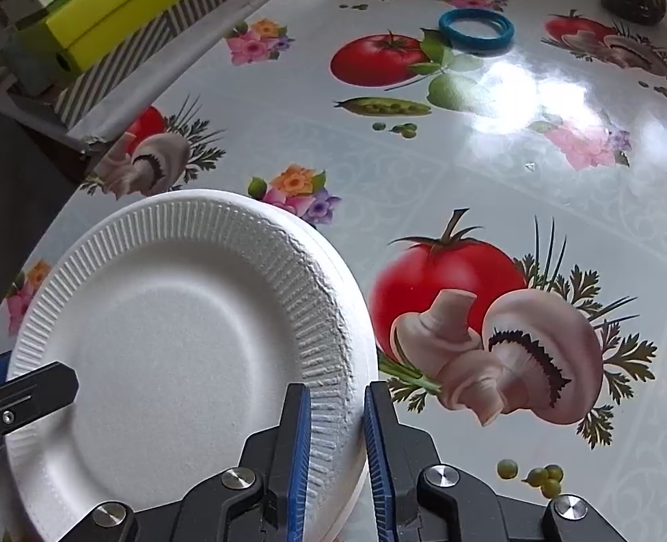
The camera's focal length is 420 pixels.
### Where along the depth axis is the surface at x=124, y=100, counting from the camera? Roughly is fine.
In camera coordinates, the surface at x=124, y=100 has a depth of 332 mm.

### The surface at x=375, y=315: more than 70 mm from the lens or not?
yep

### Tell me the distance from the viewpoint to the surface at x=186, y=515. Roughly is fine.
In camera coordinates, the surface at x=186, y=515 has a depth of 64 mm.

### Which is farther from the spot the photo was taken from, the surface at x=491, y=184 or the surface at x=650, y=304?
From the camera's viewpoint, the farther of the surface at x=491, y=184 and the surface at x=650, y=304 is the surface at x=491, y=184.

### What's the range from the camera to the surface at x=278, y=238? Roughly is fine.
Measured from the camera, the surface at x=278, y=238 is 155 mm away.

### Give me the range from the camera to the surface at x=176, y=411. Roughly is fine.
In camera coordinates, the surface at x=176, y=411 has a depth of 145 mm.

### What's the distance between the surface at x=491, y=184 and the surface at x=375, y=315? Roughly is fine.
As the crow flies, the surface at x=491, y=184 to the surface at x=375, y=315 is 85 mm.

